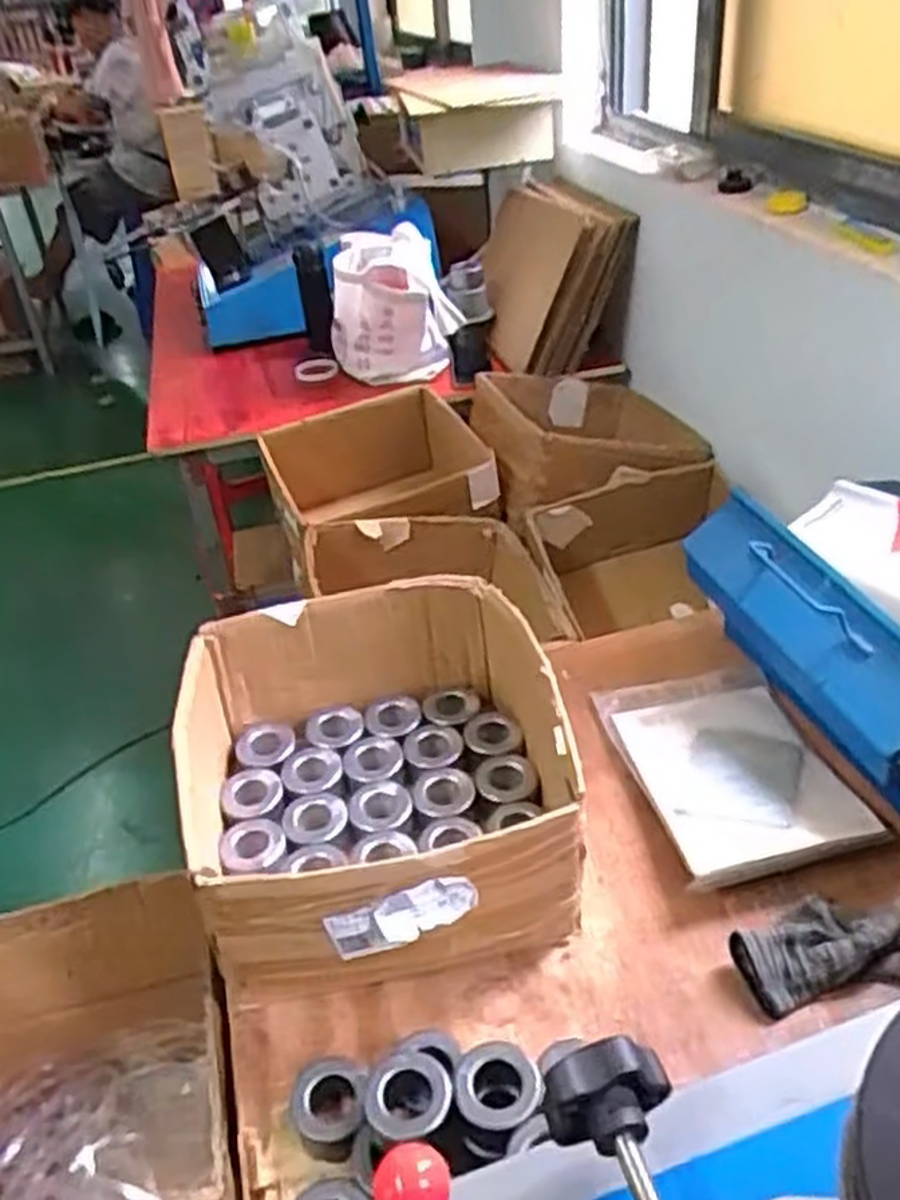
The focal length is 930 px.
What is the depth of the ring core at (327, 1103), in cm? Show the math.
Opposite edges: (327, 1058), (327, 1161)
Real size ≈ 7.7 cm
Size in pixels = 1161 − 1058 = 103 px
Depth = focal length × real size / size in pixels = 930 × 7.7 / 103 = 69.5 cm
